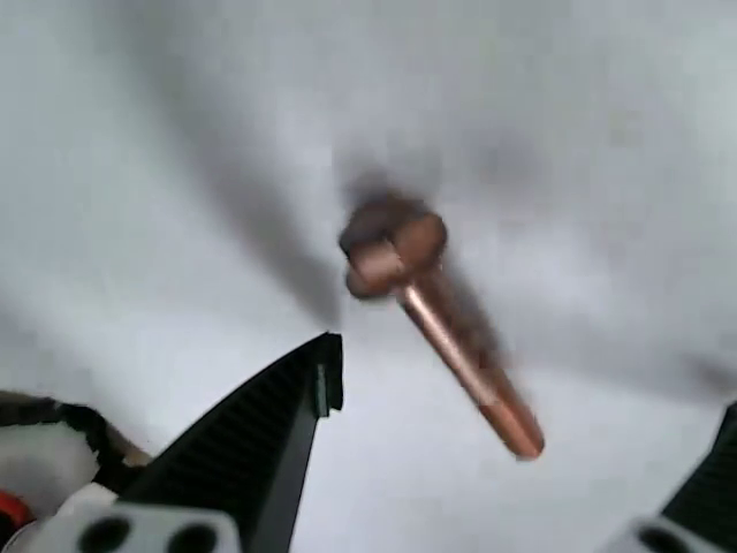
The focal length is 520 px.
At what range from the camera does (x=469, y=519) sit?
0.18 meters

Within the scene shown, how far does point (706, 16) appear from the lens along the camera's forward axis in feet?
0.26

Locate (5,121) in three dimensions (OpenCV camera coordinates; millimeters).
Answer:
(-87, -37, 124)

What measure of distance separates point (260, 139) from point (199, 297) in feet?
0.19

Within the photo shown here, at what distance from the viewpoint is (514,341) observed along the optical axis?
12.9 cm

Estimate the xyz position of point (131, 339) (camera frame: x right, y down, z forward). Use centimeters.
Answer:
(-7.7, 2.1, 17.0)

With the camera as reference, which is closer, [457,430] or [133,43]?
[133,43]

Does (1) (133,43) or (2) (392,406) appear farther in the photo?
(2) (392,406)

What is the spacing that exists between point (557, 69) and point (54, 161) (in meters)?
0.12

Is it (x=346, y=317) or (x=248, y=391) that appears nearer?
(x=248, y=391)

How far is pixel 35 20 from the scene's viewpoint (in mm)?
106

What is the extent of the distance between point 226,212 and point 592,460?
0.399 feet

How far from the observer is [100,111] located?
11.7 cm

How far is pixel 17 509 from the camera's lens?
8.80 inches

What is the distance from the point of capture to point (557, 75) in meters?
0.09

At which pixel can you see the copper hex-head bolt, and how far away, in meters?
[431,316], 0.120 meters

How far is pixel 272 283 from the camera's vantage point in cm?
13.8

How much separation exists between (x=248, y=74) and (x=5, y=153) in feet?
0.25
